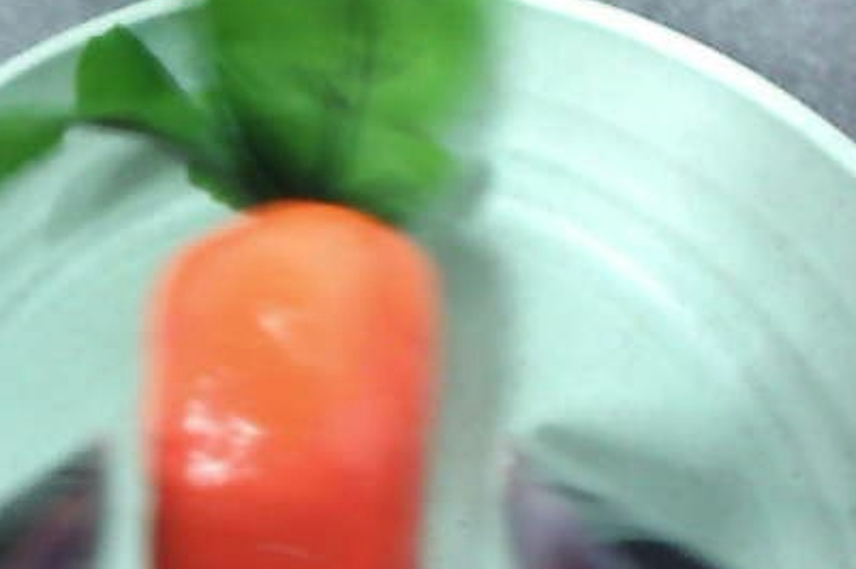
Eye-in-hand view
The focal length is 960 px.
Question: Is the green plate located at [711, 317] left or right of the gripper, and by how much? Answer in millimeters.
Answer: Right: 60 mm.

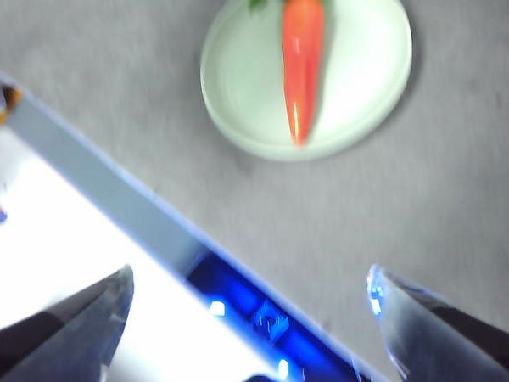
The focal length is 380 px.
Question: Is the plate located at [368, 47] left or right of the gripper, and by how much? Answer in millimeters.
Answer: Right: 109 mm.

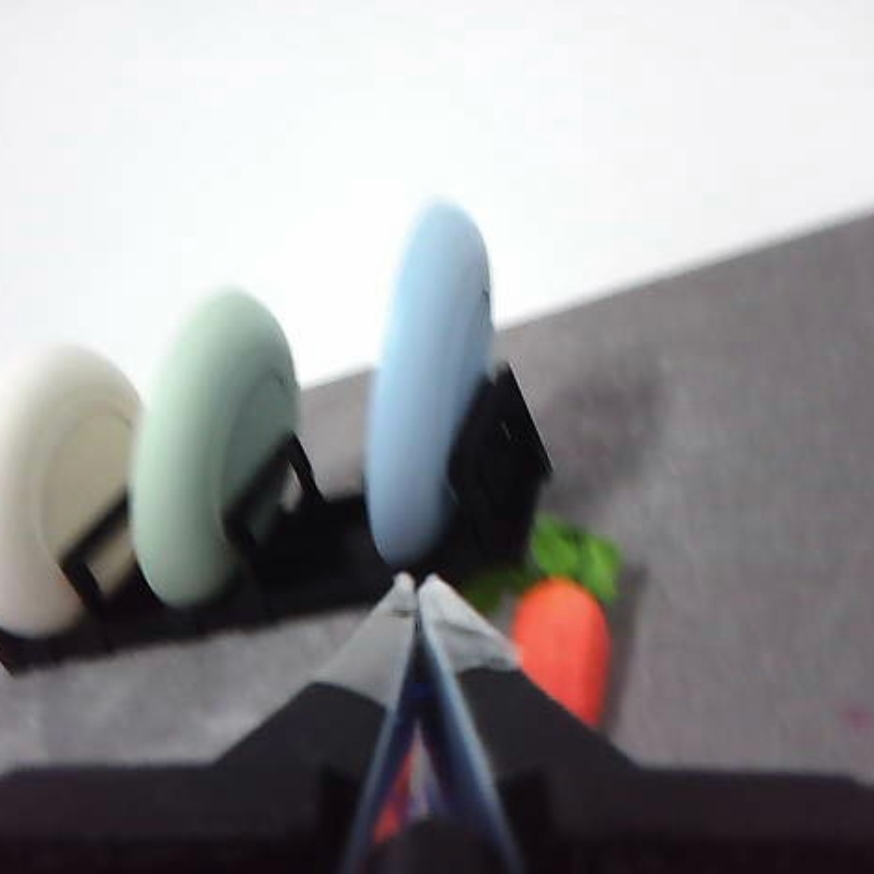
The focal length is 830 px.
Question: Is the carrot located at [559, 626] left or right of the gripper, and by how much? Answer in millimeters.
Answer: Right: 60 mm.

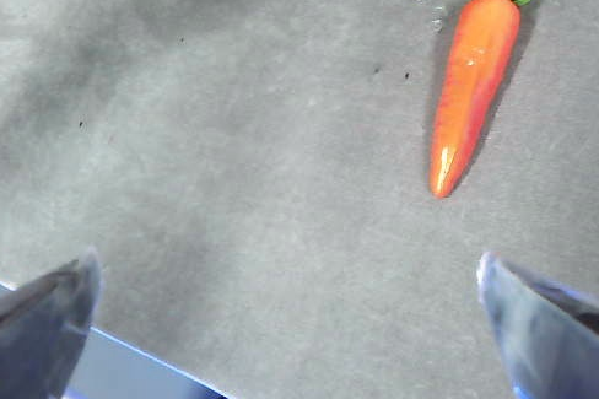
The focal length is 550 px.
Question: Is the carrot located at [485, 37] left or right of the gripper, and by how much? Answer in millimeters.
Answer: Right: 125 mm.

